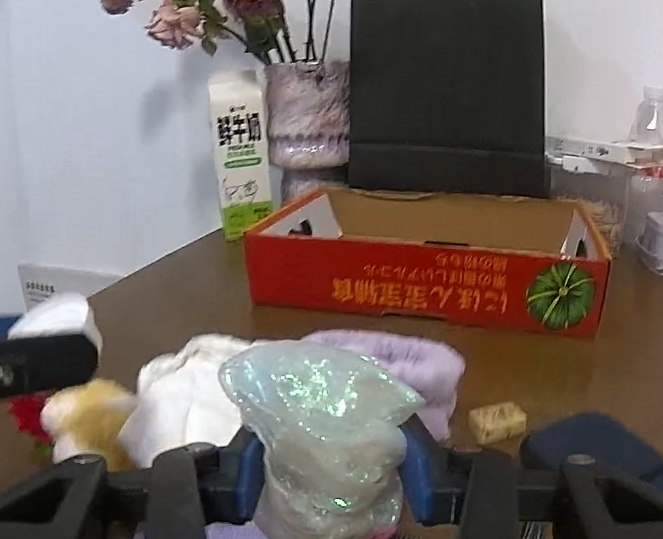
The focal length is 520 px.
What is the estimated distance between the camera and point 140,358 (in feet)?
1.352

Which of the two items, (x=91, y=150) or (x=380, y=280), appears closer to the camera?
(x=380, y=280)

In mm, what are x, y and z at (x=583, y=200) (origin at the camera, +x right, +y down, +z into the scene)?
(313, -89, 595)

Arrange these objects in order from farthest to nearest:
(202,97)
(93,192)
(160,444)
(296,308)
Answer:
1. (93,192)
2. (202,97)
3. (296,308)
4. (160,444)

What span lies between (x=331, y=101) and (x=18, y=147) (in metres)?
0.871

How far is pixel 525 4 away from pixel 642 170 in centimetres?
25.5

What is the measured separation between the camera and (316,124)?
67.3cm

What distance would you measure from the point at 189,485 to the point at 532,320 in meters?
0.388

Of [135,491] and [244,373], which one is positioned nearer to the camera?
[135,491]

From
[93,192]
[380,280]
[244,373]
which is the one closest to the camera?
[244,373]

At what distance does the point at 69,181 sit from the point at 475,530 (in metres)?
1.178

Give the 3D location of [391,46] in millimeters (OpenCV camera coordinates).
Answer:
(75, -281, 615)

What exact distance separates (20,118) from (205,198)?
22.82 inches

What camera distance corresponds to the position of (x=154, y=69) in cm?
87.8

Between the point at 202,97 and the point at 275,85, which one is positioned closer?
the point at 275,85

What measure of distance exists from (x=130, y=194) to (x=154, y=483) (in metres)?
1.002

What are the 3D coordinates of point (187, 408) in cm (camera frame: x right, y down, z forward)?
(-6.9, 6.6, 23.8)

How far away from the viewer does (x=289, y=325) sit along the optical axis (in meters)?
0.456

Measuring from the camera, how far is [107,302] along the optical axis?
1.751ft

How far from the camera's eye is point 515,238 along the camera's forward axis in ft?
2.021

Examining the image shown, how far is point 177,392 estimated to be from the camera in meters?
0.245

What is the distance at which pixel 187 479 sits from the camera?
83mm

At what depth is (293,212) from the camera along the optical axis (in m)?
0.580
